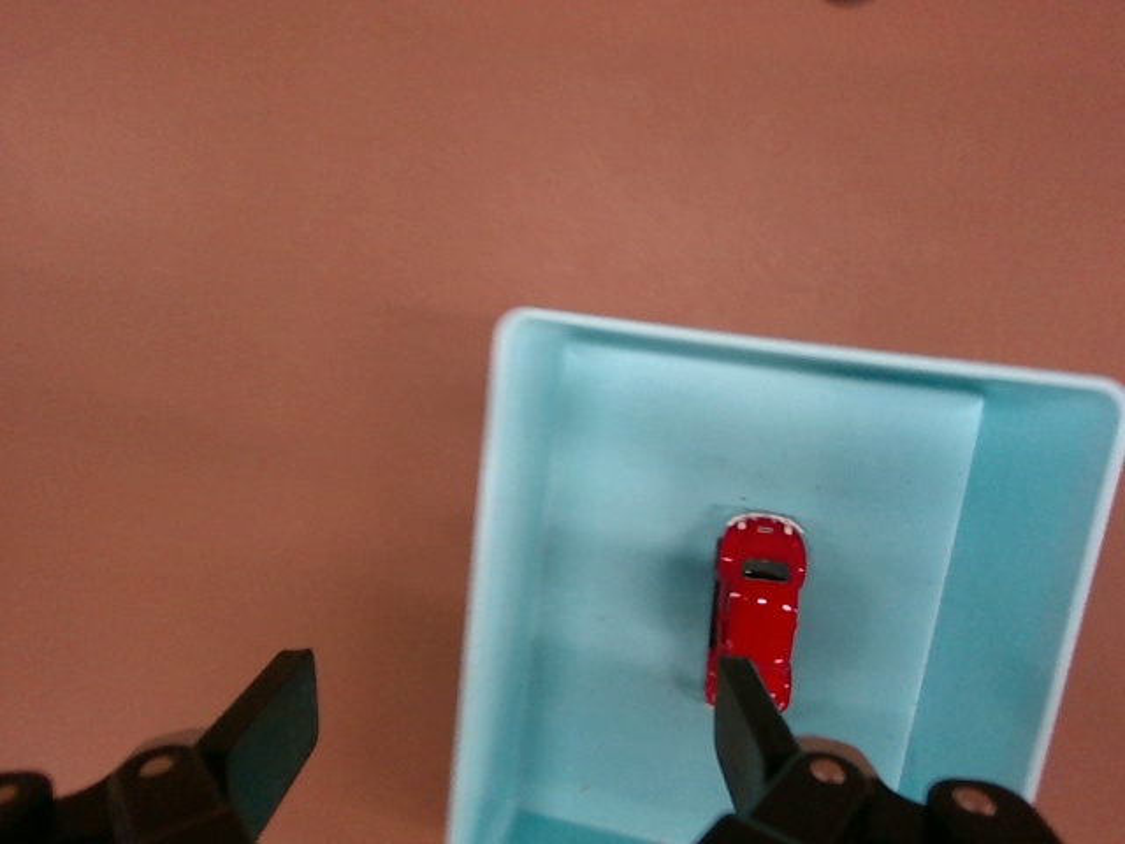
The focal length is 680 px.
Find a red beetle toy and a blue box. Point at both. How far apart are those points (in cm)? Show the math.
Red beetle toy: at (756, 603), depth ≈ 34.4 cm
Blue box: at (510, 581), depth ≈ 35.3 cm
Gap in the image plane ≈ 12.6 cm
Depth gap = 35.3 − 34.4 = 0.9 cm
Total distance = √(gap in the image plane² + depth gap²) = √(12.6² + 0.9²) = 12.6 cm
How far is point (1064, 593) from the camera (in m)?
0.267
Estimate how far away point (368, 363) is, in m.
0.405
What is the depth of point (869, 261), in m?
0.348
